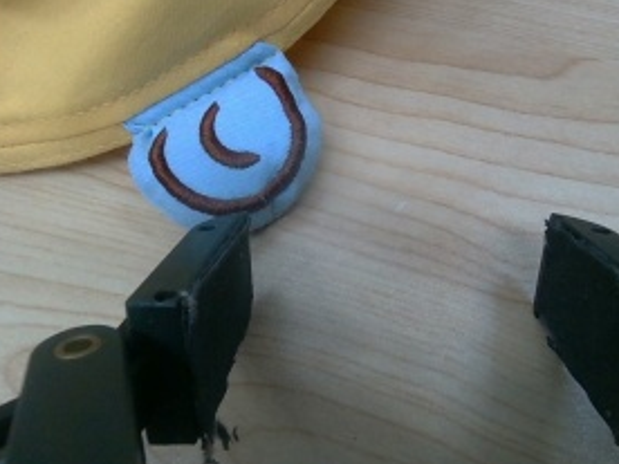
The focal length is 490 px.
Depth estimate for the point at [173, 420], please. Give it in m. It's 0.069 m away.
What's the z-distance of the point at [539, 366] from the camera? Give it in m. That's 0.098 m.
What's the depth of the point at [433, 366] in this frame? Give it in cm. I'd estimate 10.0 cm.
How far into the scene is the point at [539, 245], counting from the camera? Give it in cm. I'd say 11.1 cm.
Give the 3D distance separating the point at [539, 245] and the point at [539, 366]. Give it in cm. I'd say 2.9 cm.
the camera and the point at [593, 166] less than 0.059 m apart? nope
